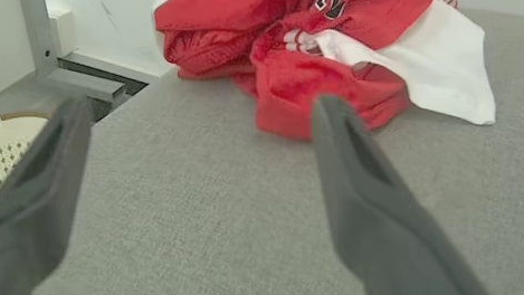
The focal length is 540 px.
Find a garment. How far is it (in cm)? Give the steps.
Location: (306, 10)
Edge pixels: (156, 28), (454, 3)
Size in pixels = √((454 - 156)² + (28 - 3)²) = 299 px
Real size ≈ 21.8 cm
Distance = focal length · real size / size in pixels = 540 · 21.8 / 299 = 39.4 cm
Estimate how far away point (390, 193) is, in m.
0.084
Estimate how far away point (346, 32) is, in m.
0.355
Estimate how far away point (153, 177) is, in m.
0.347
